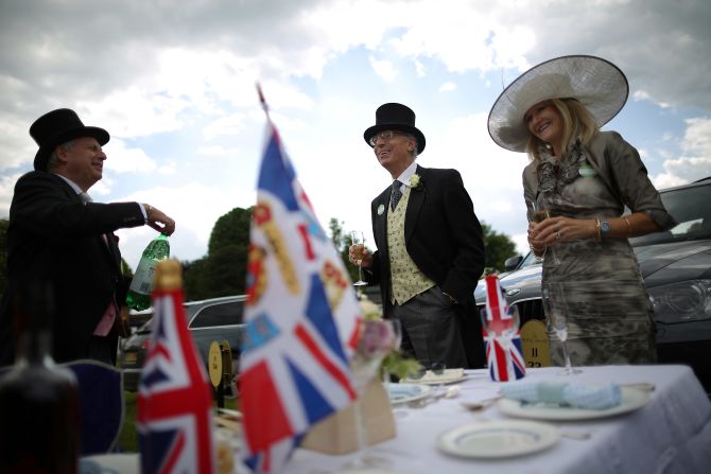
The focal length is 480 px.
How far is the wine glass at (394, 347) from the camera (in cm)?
129.4
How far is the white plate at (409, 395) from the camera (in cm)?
175.0
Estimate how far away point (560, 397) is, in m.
1.30
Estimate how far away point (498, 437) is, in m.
1.10
